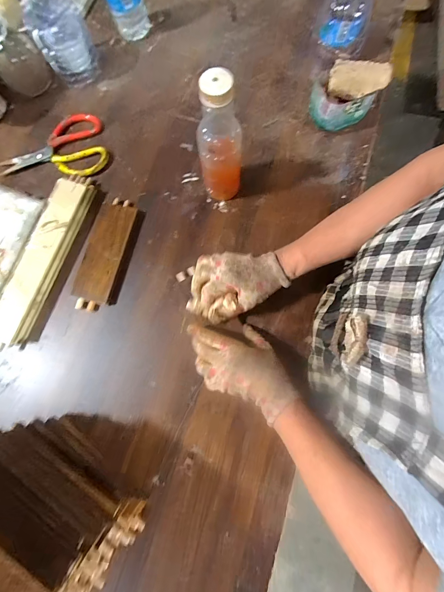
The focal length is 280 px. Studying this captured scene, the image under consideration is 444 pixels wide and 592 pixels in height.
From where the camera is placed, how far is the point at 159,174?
51.9 cm

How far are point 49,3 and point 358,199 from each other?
0.643 metres

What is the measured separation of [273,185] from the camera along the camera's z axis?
51.0 cm

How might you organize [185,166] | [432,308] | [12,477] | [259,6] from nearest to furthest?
[432,308], [12,477], [185,166], [259,6]

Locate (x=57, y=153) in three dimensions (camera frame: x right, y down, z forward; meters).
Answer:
(-0.315, -0.272, 0.527)

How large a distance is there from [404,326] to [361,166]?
1.374 feet

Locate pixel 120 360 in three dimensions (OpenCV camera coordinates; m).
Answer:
(-0.166, 0.104, 0.463)

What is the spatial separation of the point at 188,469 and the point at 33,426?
22.6cm

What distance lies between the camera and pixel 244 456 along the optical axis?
430 mm

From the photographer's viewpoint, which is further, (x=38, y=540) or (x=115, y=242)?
(x=115, y=242)

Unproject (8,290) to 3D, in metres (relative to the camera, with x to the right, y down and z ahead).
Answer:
(-0.346, -0.009, 0.455)

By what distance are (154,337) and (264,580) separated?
0.362 meters

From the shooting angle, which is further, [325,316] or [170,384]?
[170,384]

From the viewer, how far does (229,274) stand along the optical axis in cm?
37.9

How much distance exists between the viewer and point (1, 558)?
238 mm

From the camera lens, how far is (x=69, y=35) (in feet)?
1.702

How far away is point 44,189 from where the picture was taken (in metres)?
0.531

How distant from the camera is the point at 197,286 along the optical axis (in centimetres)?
41.0

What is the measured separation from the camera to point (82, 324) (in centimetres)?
47.2

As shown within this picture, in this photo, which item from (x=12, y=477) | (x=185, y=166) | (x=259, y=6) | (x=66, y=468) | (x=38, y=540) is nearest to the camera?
(x=38, y=540)

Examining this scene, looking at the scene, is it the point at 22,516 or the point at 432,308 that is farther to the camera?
the point at 22,516

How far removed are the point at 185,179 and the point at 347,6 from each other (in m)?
0.417

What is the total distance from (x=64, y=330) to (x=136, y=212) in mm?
237
